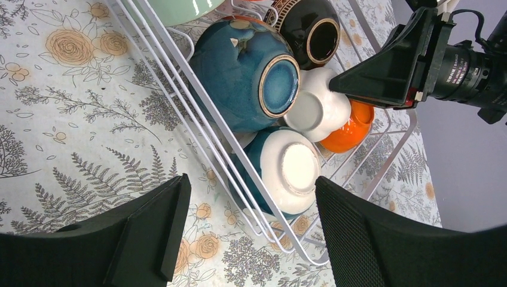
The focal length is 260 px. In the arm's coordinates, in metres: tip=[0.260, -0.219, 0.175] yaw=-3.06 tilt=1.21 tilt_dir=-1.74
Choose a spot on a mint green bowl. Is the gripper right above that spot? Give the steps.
Mint green bowl: at (171, 14)
Spot straight below the gripper: (169, 195)
Offset right in the picture ≈ -0.038 m
Offset up in the picture ≈ 0.149 m
Picture right, in the arm's axes = (cos(yaw), sin(yaw)) = (cos(-3.06), sin(-3.06)) = (-0.997, -0.082)
Picture up, in the arm's axes = (-sin(yaw), cos(yaw)) = (0.082, -0.997)
Move = offset right * picture right + offset up * picture up = -0.038 * (-0.997, -0.082) + 0.149 * (0.082, -0.997) = (0.050, -0.145) m
Target = tip + move = (0.260, -0.219) + (0.050, -0.145) = (0.310, -0.364) m
Length of the move = sqrt(0.050^2 + (-0.145)^2) = 0.153 m
Lined up (within 0.02 m)? 0.153 >= 0.02, so no
